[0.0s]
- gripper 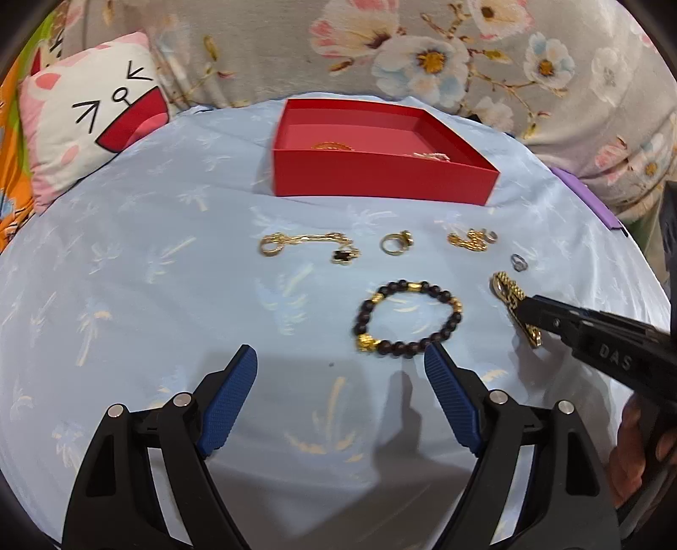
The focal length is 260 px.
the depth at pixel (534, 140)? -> 0.478 m
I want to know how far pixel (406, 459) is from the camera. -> 0.099 m
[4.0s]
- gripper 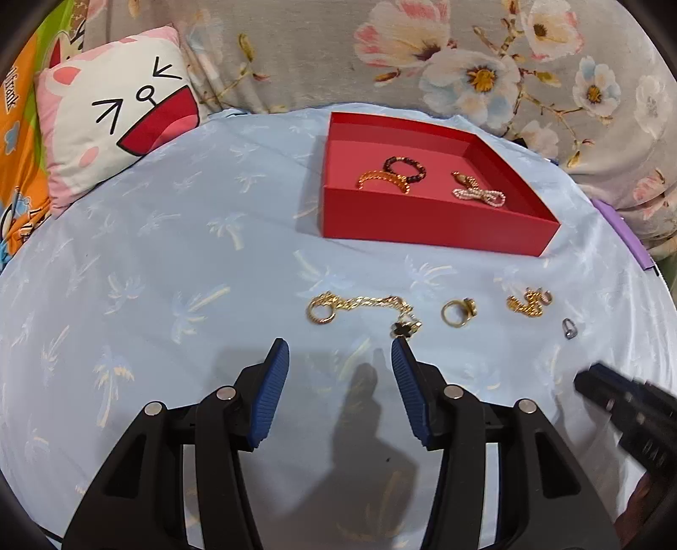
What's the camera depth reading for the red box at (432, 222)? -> 0.201 m
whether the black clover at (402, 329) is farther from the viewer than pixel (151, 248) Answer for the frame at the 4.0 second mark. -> no
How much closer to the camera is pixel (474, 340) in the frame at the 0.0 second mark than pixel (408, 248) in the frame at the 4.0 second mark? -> 0.067 m
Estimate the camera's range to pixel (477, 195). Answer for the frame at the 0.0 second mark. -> 0.256 m
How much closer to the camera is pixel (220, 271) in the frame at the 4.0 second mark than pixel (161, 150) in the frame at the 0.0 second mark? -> 0.142 m
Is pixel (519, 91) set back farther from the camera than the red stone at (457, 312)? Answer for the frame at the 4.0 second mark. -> yes
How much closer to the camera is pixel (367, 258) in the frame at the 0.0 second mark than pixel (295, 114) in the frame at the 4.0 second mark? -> 0.250 m
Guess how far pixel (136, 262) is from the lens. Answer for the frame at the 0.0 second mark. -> 0.165 m
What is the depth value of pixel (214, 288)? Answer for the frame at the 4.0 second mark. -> 0.171 m
